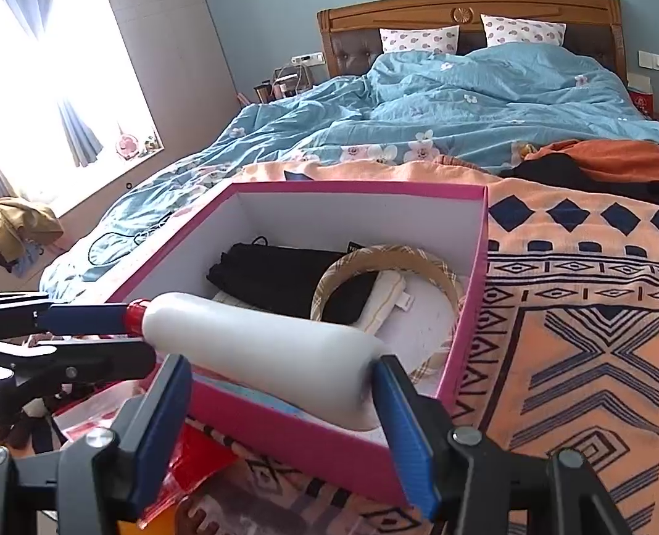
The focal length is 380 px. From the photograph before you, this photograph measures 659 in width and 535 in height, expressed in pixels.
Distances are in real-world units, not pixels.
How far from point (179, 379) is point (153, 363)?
0.203ft

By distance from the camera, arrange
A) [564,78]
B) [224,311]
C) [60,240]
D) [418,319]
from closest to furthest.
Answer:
[224,311] → [418,319] → [564,78] → [60,240]

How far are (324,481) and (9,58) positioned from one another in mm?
2652

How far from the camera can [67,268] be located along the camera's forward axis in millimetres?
918

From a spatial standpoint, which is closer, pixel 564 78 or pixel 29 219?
pixel 564 78

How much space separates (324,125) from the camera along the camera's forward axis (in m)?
1.341

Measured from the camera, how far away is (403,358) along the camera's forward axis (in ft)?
1.034

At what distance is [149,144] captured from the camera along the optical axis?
7.611 ft

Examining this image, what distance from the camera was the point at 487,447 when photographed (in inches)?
2.84

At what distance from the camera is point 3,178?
160.5 centimetres

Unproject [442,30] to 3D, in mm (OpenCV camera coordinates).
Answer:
(611, -1185, 1598)

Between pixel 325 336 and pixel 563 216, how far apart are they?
1.423ft

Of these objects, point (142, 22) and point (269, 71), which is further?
point (269, 71)

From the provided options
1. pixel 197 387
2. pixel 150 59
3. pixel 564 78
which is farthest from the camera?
pixel 150 59

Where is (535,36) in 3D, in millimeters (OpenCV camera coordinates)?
(991, -1039, 1316)

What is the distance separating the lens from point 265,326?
12.6 centimetres

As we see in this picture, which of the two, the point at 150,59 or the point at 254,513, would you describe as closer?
the point at 254,513

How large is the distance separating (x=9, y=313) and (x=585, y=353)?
0.417m

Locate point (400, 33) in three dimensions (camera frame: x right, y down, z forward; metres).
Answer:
(0.414, -1.235, 1.723)

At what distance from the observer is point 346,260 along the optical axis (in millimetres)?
368

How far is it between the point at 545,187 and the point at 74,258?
1165 millimetres

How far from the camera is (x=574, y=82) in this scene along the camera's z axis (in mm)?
1139

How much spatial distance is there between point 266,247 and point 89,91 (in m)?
2.385
